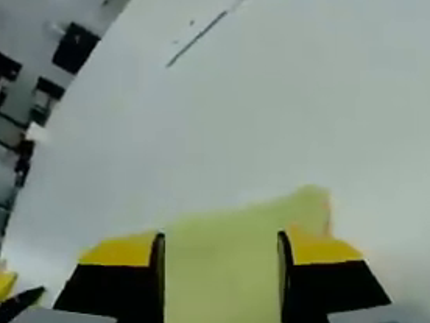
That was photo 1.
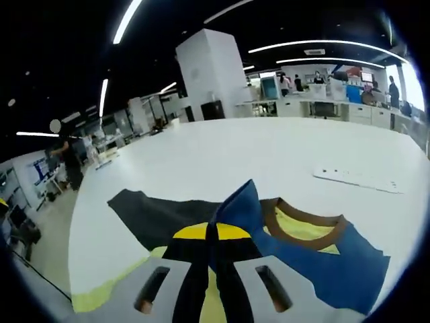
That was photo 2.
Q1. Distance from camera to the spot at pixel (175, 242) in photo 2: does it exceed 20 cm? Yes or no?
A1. no

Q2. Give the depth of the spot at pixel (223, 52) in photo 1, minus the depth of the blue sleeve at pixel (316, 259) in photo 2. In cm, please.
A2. 21.8 cm

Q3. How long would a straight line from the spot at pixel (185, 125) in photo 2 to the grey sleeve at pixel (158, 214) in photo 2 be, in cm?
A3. 119.2 cm

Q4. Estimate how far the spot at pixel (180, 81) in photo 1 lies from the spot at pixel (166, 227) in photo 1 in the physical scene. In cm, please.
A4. 18.3 cm

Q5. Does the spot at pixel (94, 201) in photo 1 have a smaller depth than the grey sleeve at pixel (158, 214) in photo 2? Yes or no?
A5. no

